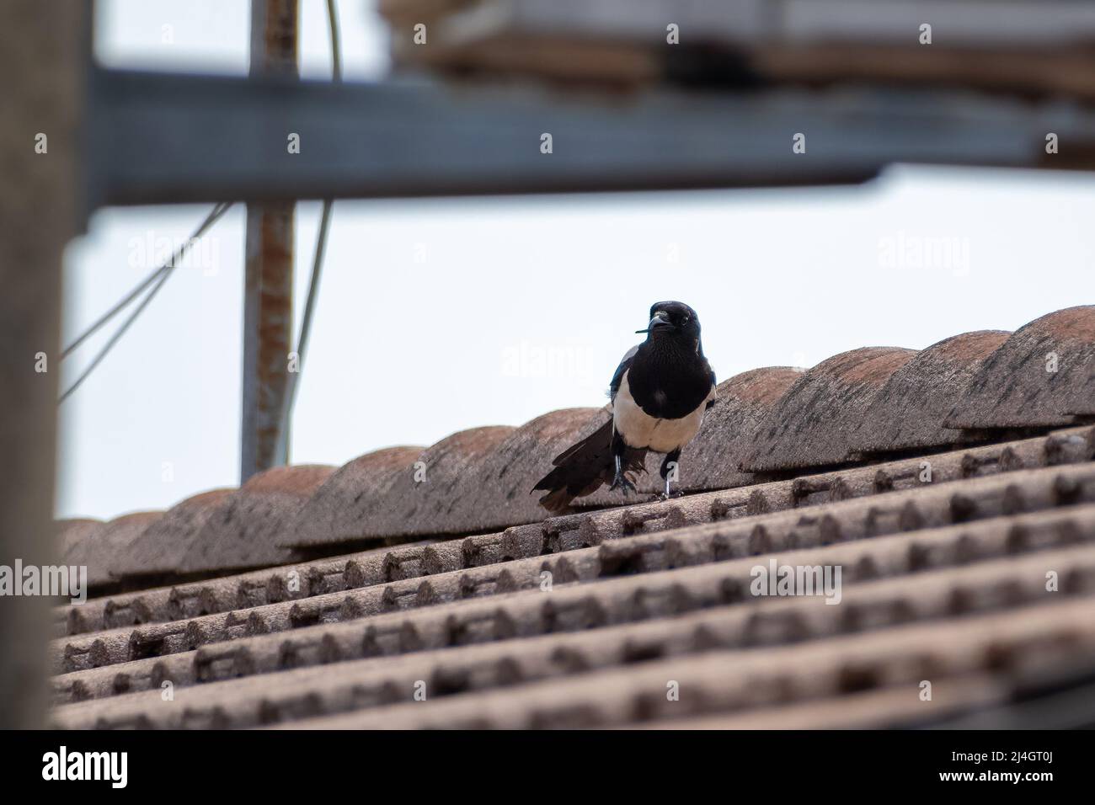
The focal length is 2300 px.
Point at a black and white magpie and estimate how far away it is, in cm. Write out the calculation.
Pixel: (642, 412)
Opposite edges: (561, 510), (699, 320)
Span in the image = sqrt((699 - 561)**2 + (510 - 320)**2) = 235 px
Physical span ~ 29.1 cm
Distance from the camera = focal length * physical span / span in the image = 2300 * 29.1 / 235 = 284.8 cm
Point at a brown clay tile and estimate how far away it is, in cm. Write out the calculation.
Pixel: (924, 397)
Opposite edges: (854, 452), (999, 330)
Span in the image = sqrt((999 - 854)**2 + (452 - 330)**2) = 189 px
Physical span ~ 19.8 cm
Distance from the camera = focal length * physical span / span in the image = 2300 * 19.8 / 189 = 241.0 cm
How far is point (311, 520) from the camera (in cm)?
302.2
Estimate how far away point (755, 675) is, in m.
1.576
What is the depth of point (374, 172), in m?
1.414
